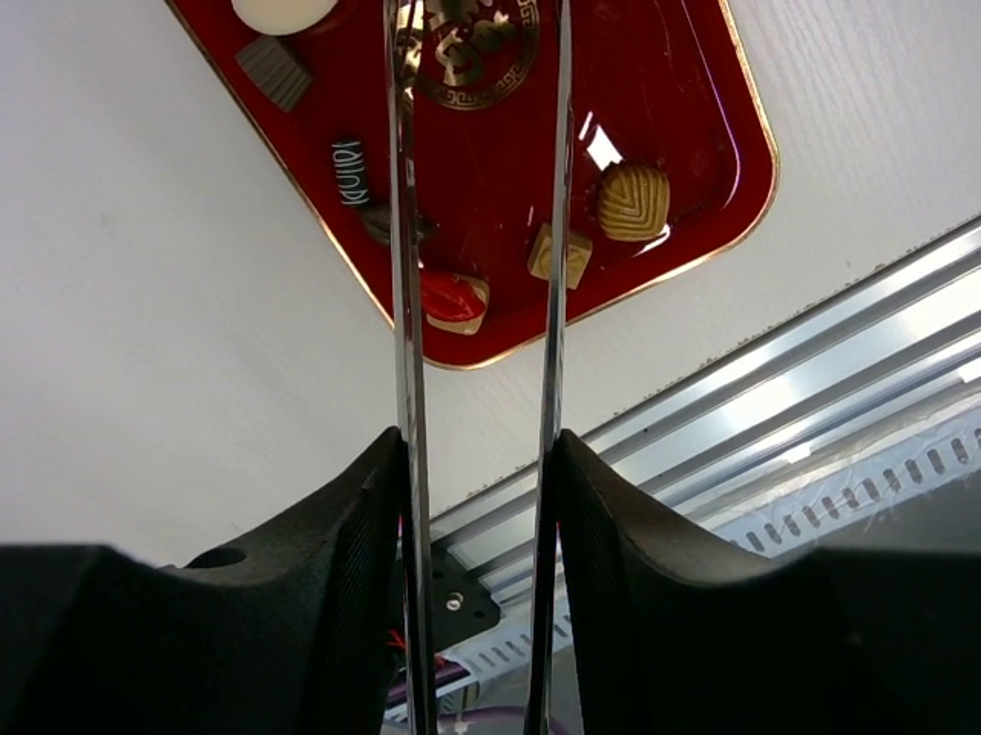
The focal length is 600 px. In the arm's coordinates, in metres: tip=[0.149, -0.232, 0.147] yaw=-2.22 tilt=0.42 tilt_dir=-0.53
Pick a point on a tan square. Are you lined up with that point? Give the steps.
Tan square: at (580, 245)
Where the gripper would land: (497, 278)
Offset right in the image ≈ 0.035 m
Offset up in the image ≈ 0.018 m
Image right, in the arm's axes = (cos(yaw), sin(yaw)) = (cos(-2.22), sin(-2.22)) = (-0.605, -0.797)
Image up, in the arm's axes = (-sin(yaw), cos(yaw)) = (0.797, -0.605)
Move = offset right × image right + offset up × image up = 0.035 × (-0.605, -0.797) + 0.018 × (0.797, -0.605) = (-0.007, -0.039) m
New position = tip + move = (0.149, -0.232) + (-0.007, -0.039) = (0.142, -0.271) m
Distance to move = √((-0.007)² + (-0.039)²) = 0.040 m
Lined up (within 0.02 m)? 0.040 ≥ 0.02, so no
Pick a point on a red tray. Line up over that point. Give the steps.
Red tray: at (666, 88)
Where the gripper would land: (497, 278)
Offset right in the image ≈ 0.064 m
Offset up in the image ≈ 0.079 m
Image right, in the arm's axes = (cos(yaw), sin(yaw)) = (cos(-2.22), sin(-2.22)) = (-0.605, -0.797)
Image up, in the arm's axes = (-sin(yaw), cos(yaw)) = (0.797, -0.605)
Move = offset right × image right + offset up × image up = 0.064 × (-0.605, -0.797) + 0.079 × (0.797, -0.605) = (0.024, -0.099) m
New position = tip + move = (0.149, -0.232) + (0.024, -0.099) = (0.173, -0.331) m
Distance to move = √(0.024² + (-0.099)²) = 0.102 m
Lined up to begin with (within 0.02 m)? 0.102 ≥ 0.02, so no
